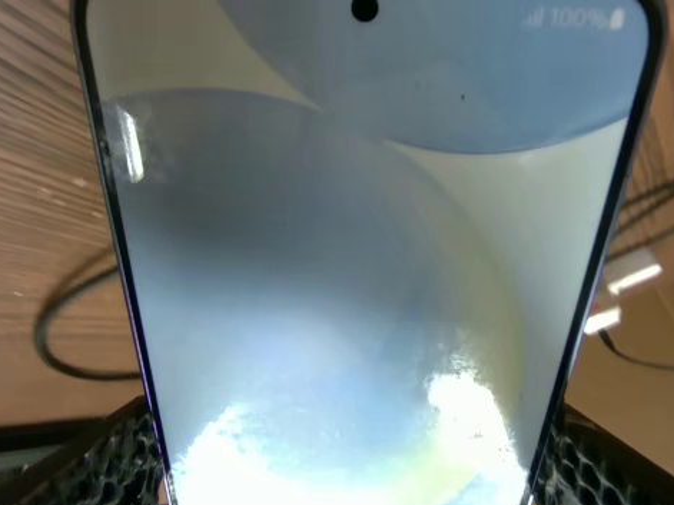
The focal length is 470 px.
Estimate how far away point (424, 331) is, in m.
0.078
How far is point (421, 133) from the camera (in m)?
0.065
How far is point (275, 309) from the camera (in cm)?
7.8
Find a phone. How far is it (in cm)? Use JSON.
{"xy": [365, 150], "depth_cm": 6.6}
